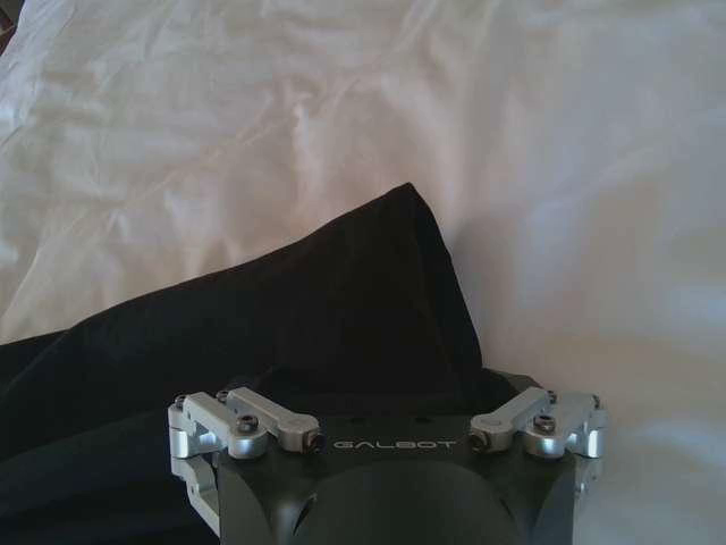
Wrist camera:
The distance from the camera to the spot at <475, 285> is 218 mm.
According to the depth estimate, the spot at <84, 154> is 492 mm from the camera.
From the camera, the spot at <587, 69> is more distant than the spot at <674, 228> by 56 mm.
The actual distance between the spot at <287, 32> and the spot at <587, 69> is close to 324 mm.
